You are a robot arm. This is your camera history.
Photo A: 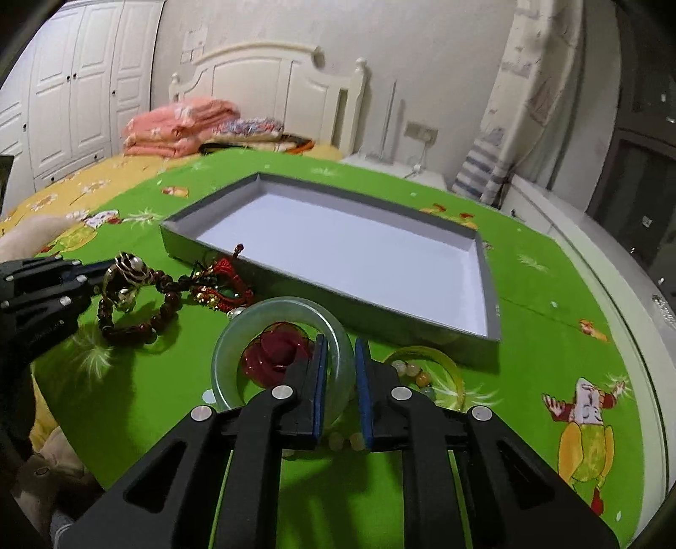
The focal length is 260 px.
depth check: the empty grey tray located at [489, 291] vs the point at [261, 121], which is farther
the point at [261, 121]
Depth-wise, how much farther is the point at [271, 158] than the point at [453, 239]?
Approximately 213 mm.
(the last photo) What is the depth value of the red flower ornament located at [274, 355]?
Estimated at 121 mm.
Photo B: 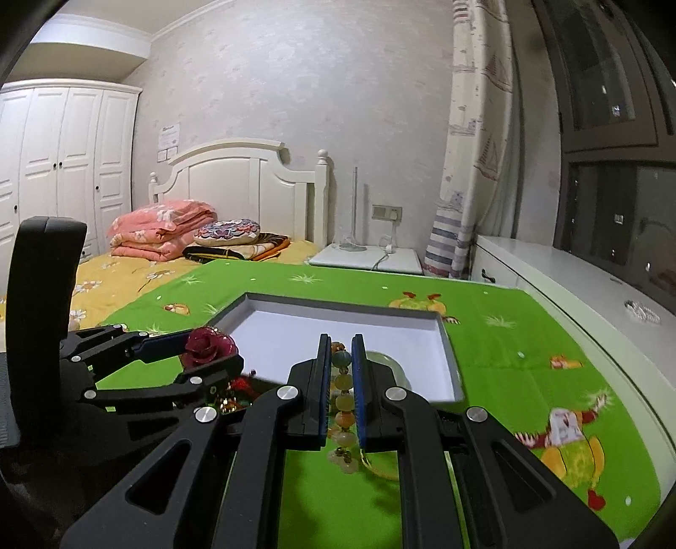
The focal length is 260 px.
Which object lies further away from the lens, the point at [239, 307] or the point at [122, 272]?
That would be the point at [122, 272].
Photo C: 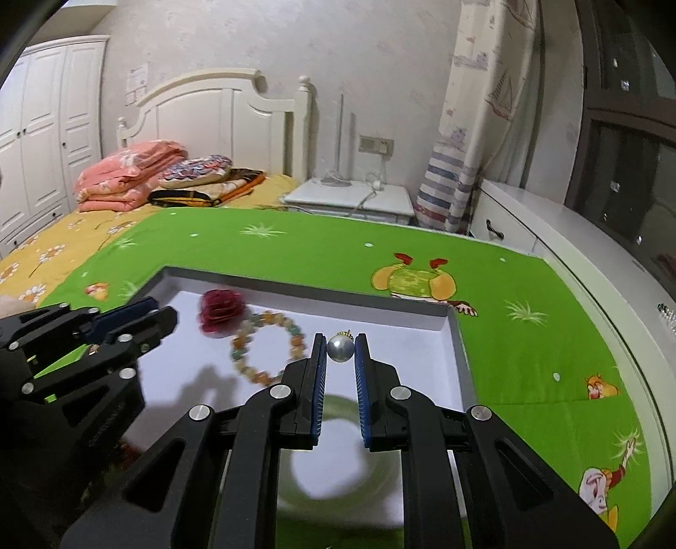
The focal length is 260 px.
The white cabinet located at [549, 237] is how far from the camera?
About 377 mm.
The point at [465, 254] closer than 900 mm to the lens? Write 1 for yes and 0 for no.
1
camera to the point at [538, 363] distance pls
About 192 mm from the camera.
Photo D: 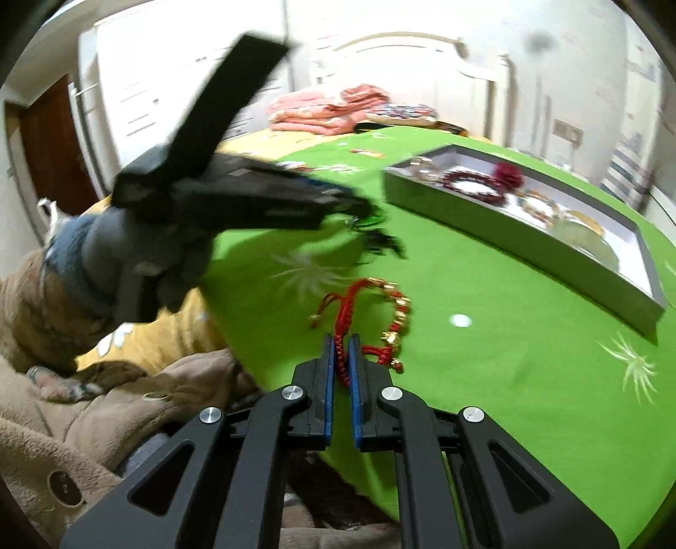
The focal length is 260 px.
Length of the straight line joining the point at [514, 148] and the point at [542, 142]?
That's roughly 183 mm.
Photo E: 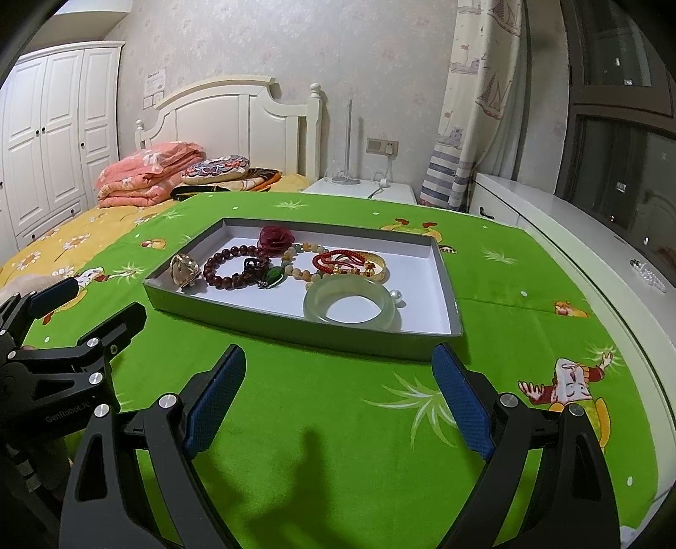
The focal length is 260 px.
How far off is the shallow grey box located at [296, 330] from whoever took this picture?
190 mm, roughly.
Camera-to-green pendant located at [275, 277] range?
Depth: 267 mm.
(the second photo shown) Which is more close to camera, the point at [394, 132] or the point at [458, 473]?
It's the point at [458, 473].
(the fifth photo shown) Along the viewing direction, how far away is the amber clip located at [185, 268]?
The depth is 242 mm.
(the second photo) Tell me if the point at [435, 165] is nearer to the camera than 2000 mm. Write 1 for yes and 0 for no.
1
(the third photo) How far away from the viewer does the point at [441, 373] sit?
Depth: 189 mm.
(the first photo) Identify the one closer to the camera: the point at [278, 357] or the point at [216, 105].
Should be the point at [278, 357].
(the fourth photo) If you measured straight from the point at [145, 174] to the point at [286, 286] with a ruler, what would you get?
Somewhere around 114 mm.
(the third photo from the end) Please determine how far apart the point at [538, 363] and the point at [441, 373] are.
Roughly 115 mm in a straight line.
